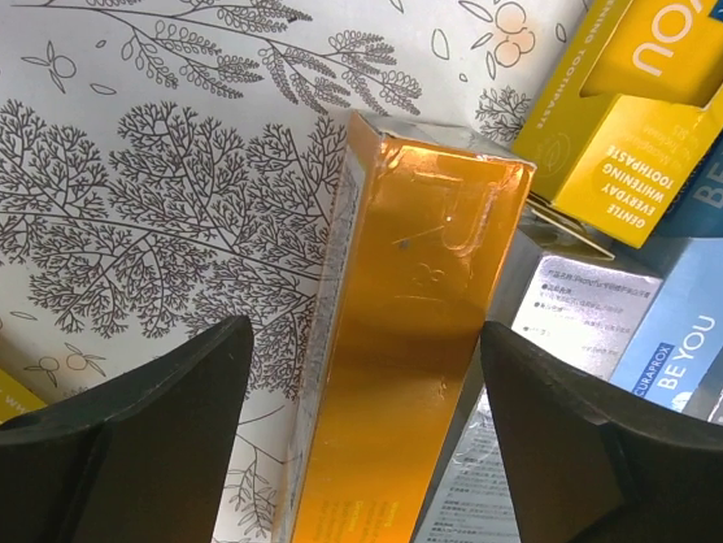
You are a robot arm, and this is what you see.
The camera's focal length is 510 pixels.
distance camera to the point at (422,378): 14.1 cm
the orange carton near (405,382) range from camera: 14.1 cm
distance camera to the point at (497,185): 12.2 cm
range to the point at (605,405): 8.3 cm
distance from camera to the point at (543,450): 9.8 cm
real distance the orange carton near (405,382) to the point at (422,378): 0.5 cm
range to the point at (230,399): 13.1 cm
